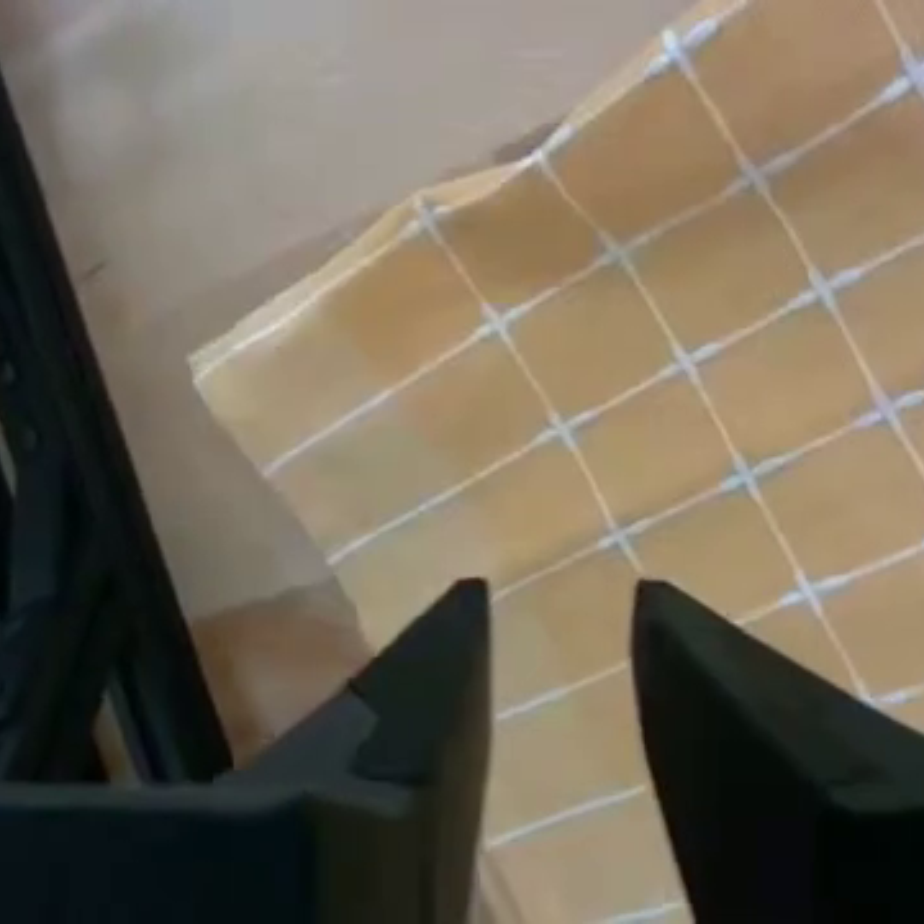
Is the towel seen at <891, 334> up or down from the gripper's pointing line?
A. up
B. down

A

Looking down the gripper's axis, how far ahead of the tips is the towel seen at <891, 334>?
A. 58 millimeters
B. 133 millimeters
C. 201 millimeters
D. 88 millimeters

D

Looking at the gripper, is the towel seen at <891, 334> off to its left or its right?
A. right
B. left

A

